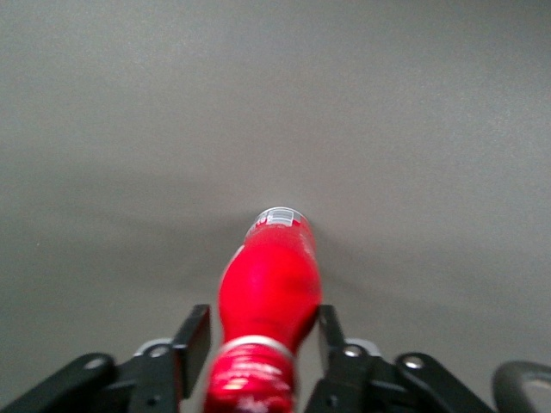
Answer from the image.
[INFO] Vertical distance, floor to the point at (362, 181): 0.0 cm.
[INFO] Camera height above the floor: 26.0 cm.
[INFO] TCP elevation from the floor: 11.6 cm.
